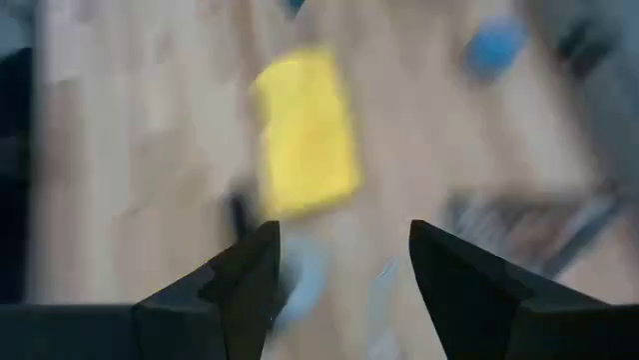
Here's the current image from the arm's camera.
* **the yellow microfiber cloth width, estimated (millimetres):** 119
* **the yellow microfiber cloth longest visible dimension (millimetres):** 208
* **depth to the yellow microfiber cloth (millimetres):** 400
